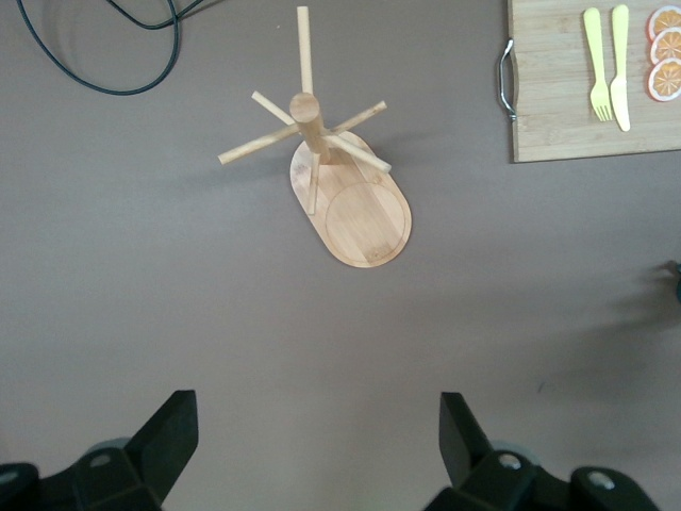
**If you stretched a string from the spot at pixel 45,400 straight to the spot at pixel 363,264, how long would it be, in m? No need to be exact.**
0.55 m

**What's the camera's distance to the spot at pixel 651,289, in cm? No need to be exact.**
64 cm

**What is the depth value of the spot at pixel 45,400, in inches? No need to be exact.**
26 in

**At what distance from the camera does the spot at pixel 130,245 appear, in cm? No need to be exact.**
63 cm

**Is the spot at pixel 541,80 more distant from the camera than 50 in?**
nope

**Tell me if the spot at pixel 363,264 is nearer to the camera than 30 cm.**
nope

